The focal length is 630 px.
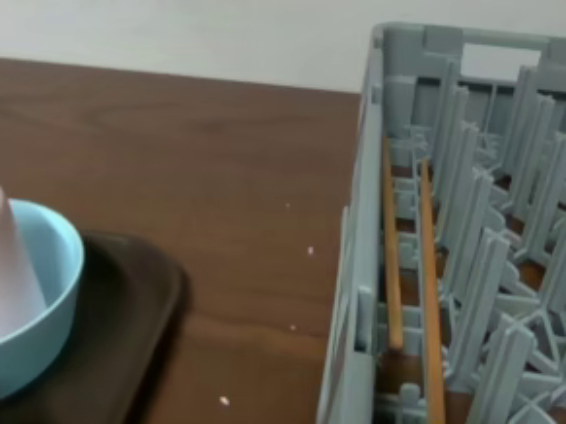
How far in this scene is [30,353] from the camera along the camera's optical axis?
0.284 metres

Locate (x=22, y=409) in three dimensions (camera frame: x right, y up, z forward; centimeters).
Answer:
(-11.7, -8.8, 28.8)

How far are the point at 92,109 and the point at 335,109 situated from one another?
21.7 centimetres

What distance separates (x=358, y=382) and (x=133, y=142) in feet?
1.206

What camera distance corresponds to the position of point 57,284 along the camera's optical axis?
31.8 cm

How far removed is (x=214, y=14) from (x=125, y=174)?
208 mm

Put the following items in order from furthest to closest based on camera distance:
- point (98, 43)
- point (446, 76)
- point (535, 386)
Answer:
point (98, 43) > point (446, 76) > point (535, 386)

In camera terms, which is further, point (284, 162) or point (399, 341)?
point (284, 162)

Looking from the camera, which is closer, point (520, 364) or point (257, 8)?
point (520, 364)

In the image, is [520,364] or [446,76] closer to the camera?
[520,364]

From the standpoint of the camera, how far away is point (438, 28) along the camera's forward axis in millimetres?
477

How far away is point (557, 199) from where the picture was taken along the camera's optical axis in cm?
38.4

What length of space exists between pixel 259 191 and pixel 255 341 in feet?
0.479

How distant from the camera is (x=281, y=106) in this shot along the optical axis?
0.578 metres

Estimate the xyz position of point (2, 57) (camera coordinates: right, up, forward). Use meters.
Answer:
(-0.291, 0.161, 0.647)

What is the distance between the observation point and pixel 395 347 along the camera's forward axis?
0.311 m

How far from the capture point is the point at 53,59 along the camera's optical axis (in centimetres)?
64.0

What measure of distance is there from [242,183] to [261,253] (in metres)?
0.082

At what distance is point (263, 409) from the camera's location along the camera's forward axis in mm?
299

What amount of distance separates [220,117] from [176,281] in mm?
227

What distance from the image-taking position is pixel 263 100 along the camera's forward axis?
0.585 m

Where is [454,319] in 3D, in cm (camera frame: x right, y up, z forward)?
(8.9, -5.6, 33.1)

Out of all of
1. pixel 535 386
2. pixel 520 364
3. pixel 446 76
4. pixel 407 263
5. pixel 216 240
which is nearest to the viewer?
pixel 520 364
